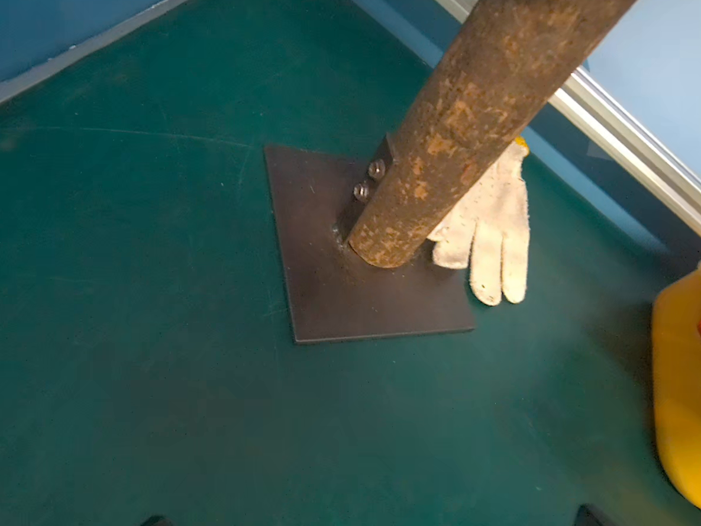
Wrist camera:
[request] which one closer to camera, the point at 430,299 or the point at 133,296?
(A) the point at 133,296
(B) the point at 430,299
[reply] (A) the point at 133,296
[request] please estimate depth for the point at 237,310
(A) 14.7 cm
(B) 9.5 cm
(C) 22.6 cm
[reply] (C) 22.6 cm
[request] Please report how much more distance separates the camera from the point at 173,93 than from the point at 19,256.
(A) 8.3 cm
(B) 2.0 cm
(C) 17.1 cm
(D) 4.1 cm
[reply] (A) 8.3 cm
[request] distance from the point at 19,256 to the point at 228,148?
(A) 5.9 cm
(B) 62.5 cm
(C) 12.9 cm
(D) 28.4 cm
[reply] (C) 12.9 cm
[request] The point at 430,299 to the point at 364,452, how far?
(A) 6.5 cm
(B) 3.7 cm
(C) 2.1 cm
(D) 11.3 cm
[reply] (D) 11.3 cm
